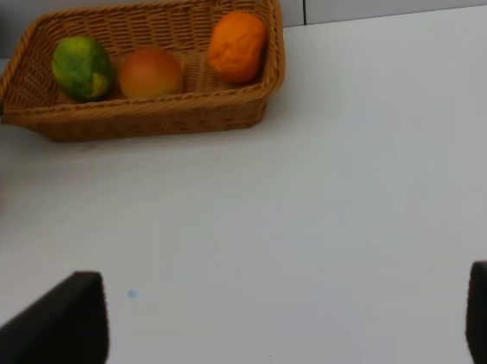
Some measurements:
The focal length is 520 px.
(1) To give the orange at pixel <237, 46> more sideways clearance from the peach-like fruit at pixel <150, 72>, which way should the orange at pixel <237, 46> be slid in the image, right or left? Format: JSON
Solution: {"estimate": "right"}
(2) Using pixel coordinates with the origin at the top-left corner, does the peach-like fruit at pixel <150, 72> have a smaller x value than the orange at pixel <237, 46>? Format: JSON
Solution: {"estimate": "yes"}
